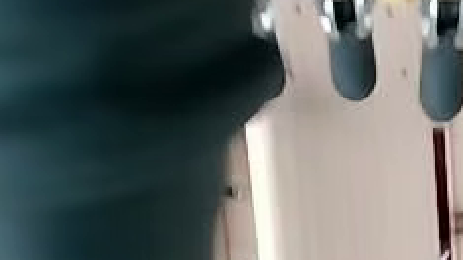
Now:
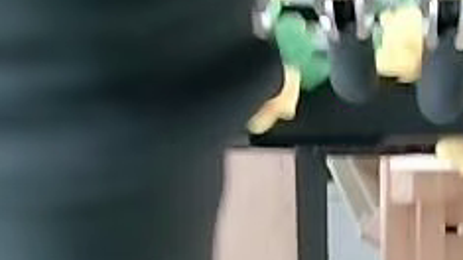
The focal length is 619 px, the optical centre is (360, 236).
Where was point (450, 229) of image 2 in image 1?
out of view
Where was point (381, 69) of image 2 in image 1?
out of view
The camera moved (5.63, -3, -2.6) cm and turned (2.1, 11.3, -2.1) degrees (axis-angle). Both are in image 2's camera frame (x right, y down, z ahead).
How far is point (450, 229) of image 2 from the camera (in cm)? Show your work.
Match in image 1: out of view, so can't triangulate
Depth by eye ≈ 66.1 cm
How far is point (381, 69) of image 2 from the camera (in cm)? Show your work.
Match in image 1: out of view, so can't triangulate
Depth by eye ≈ 25.5 cm
